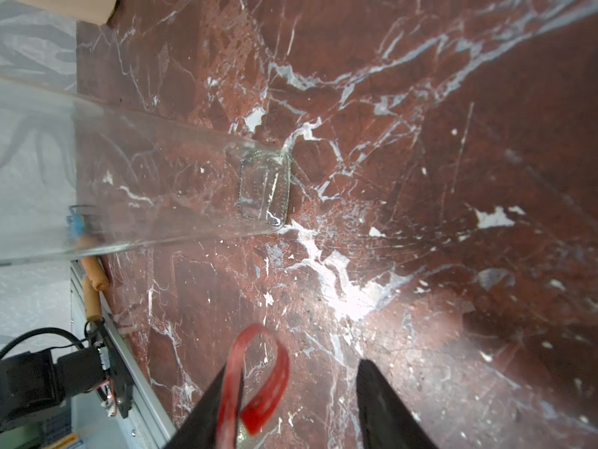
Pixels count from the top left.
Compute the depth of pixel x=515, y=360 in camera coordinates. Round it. 10 cm, roughly.
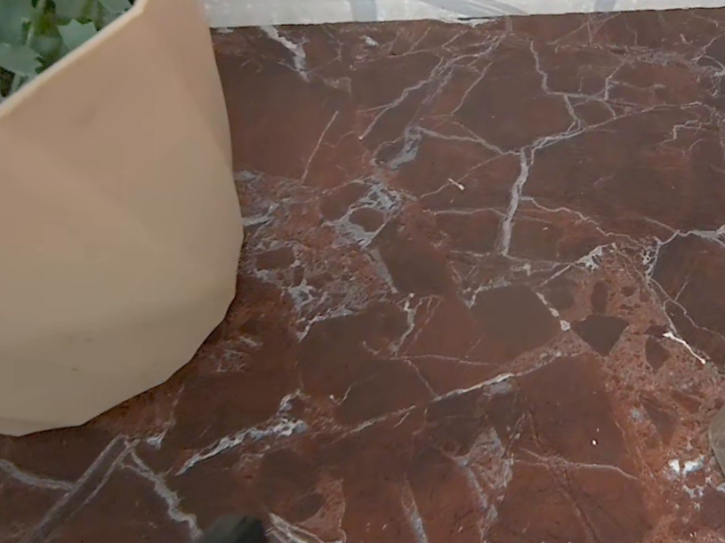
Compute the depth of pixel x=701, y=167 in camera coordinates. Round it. 37 cm, roughly.
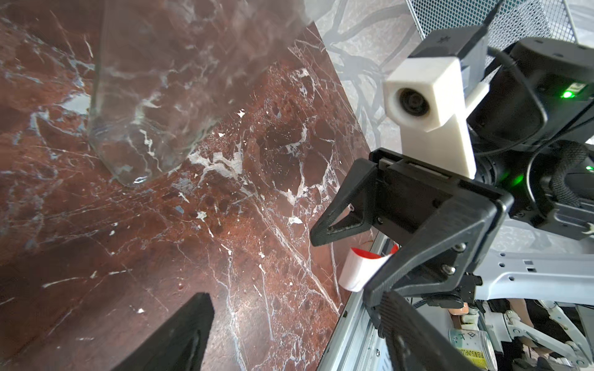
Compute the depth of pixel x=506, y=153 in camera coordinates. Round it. 18 cm, roughly.
